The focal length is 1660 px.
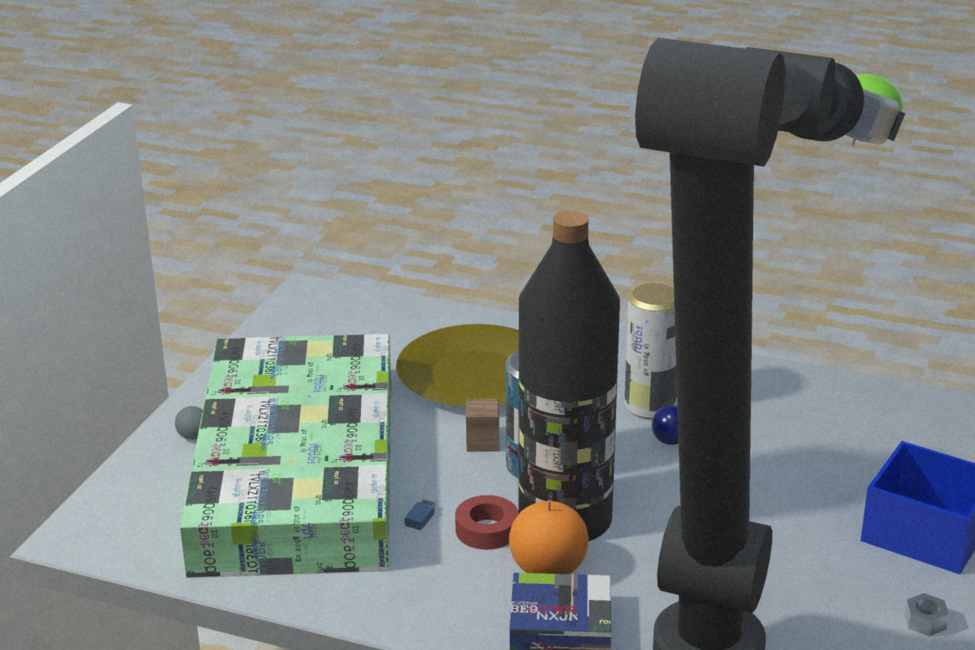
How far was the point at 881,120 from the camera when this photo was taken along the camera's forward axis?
1.546 metres

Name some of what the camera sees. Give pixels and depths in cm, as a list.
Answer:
- nut (926, 614): 140.3 cm
- ball (666, 425): 163.3 cm

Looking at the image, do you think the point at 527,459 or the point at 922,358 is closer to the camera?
the point at 527,459

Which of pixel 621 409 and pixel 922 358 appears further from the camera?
pixel 922 358

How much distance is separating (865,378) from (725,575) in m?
0.538

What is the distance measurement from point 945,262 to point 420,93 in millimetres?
1535

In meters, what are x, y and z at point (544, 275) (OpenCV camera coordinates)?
(0.048, -0.042, 1.410)

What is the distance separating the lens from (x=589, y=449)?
57.86 inches

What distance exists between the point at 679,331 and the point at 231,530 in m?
0.508

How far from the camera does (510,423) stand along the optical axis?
1580 millimetres

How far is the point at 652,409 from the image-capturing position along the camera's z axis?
1687mm

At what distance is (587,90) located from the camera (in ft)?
14.672

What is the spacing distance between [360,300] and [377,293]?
2.4cm

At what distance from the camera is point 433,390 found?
173.0 cm

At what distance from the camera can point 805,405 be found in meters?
1.717

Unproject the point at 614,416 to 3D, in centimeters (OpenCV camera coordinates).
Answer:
(11.3, 8.2, 148.2)

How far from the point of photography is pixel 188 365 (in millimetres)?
3254

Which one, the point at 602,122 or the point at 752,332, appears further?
the point at 602,122
